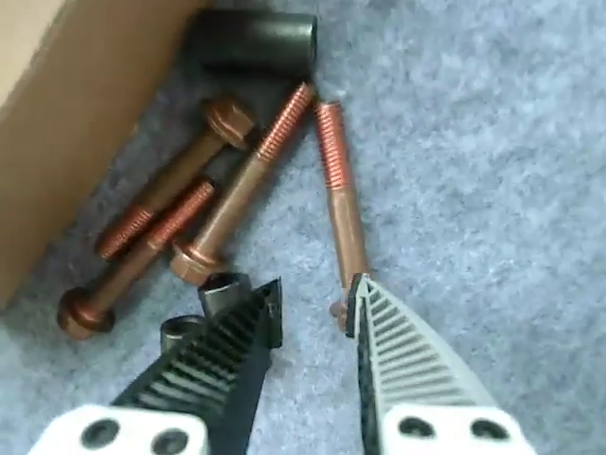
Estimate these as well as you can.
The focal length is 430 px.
### Depth reading at the black cylindrical sleeve @ (255, 40)?
A: 47.8 cm
B: 6.1 cm
C: 24.0 cm
D: 12.1 cm
D

### Is the gap between the camera and pixel (100, 383) smaller than 7 cm?
A: No
B: Yes
A

### How far apart are the black cylindrical sleeve @ (255, 40) and pixel (381, 167) in real space, point to point?
A: 2.6 cm
B: 11.1 cm
C: 1.3 cm
D: 5.4 cm
D

### how far is pixel (100, 383) from pixel (535, 24) in real life
A: 139.1 cm
B: 72.1 cm
C: 37.4 cm
D: 19.4 cm
D

